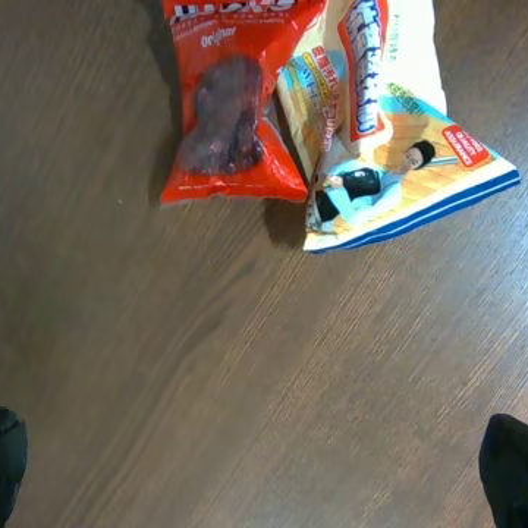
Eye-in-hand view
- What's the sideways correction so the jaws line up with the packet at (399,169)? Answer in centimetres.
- Roughly 8.9 centimetres right.
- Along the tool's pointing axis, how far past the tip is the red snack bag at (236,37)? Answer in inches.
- 9.8 inches.
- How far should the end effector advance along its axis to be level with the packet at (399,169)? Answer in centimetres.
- 21.6 centimetres ahead.
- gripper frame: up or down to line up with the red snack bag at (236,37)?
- You'd move up.
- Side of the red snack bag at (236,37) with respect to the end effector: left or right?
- Hmm, left.
